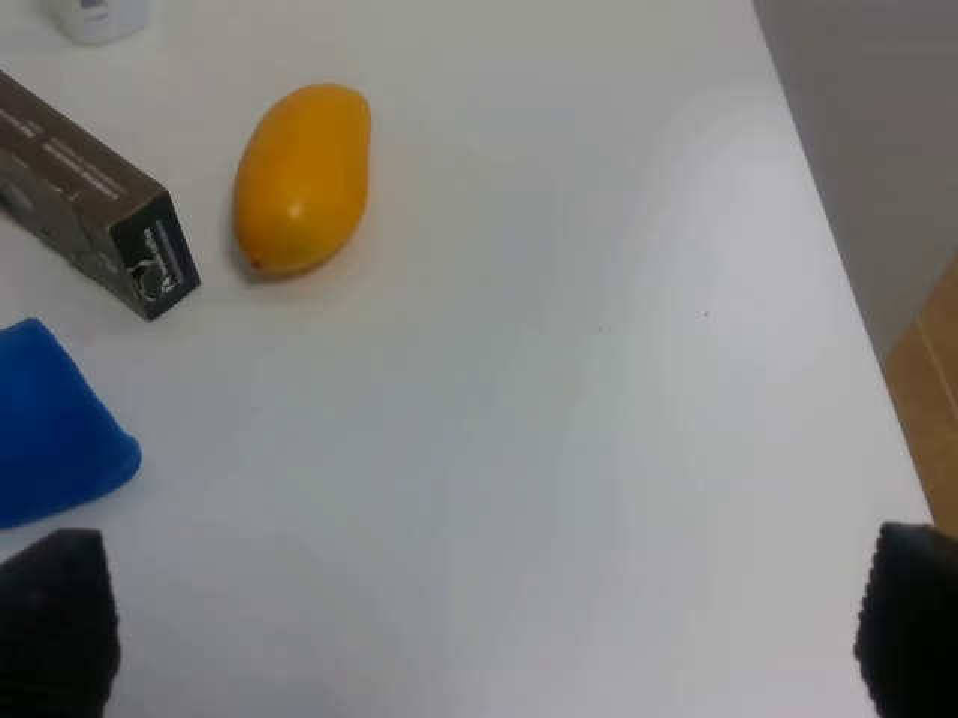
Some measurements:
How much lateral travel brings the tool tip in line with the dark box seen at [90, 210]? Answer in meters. Left 0.18 meters
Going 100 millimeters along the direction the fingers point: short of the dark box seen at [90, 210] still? Yes
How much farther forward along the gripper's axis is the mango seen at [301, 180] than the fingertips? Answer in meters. 0.34 meters
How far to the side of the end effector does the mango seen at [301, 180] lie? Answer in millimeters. Left 88 millimeters
